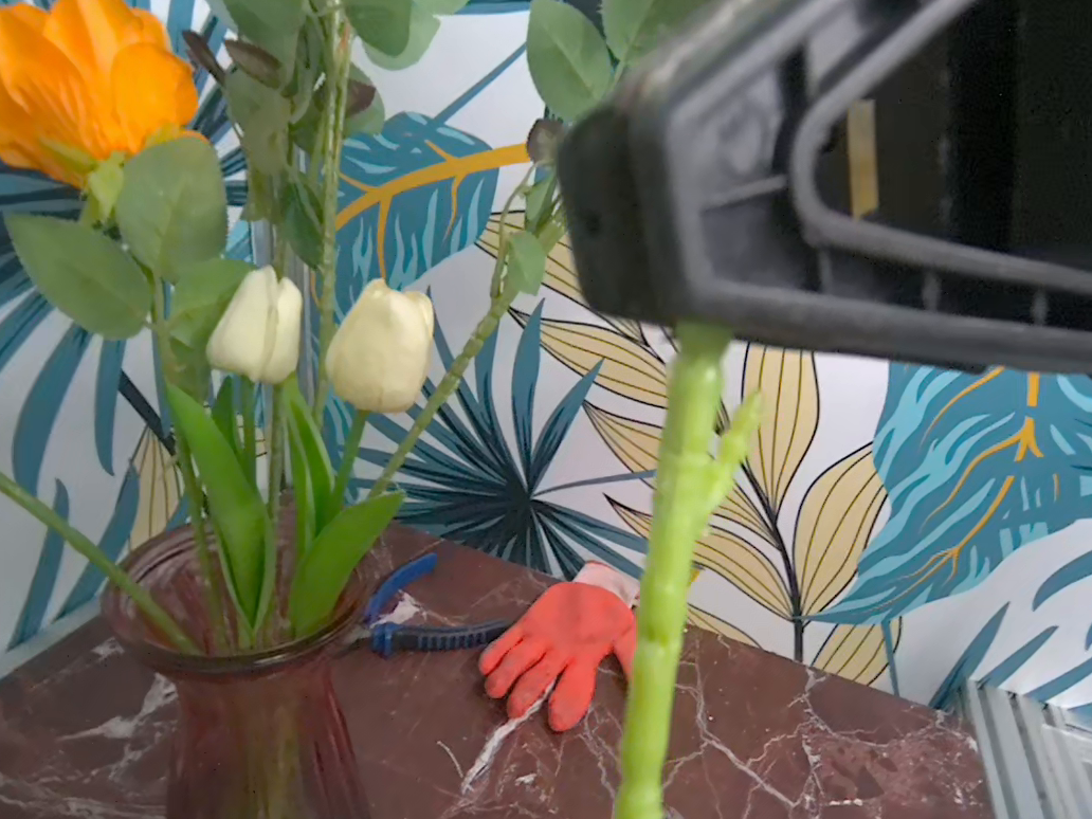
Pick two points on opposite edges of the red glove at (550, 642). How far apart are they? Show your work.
True span ≈ 8.7 cm
Endpoints: (523, 615), (594, 685)
Apparent span = sqrt((594 - 523)^2 + (685 - 615)^2) = 100 px
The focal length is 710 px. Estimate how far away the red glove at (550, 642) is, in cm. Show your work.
Depth = focal length * true span / apparent span = 710 * 8.7 / 100 = 61.8 cm
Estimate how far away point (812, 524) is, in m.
0.669
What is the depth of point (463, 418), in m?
0.722
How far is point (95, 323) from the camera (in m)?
0.275
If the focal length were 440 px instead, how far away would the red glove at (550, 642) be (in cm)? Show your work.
Depth = focal length * true span / apparent span = 440 * 8.7 / 100 = 38.3 cm
